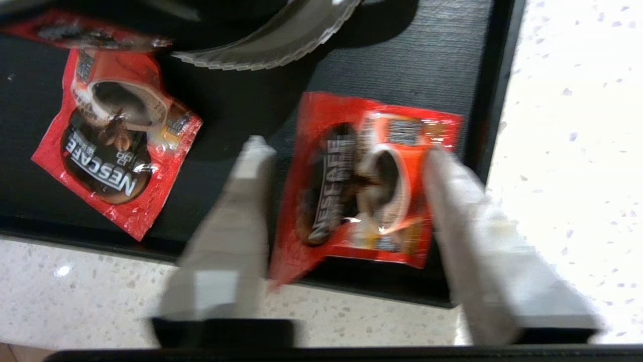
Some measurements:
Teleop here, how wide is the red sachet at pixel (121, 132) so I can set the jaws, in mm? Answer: 56
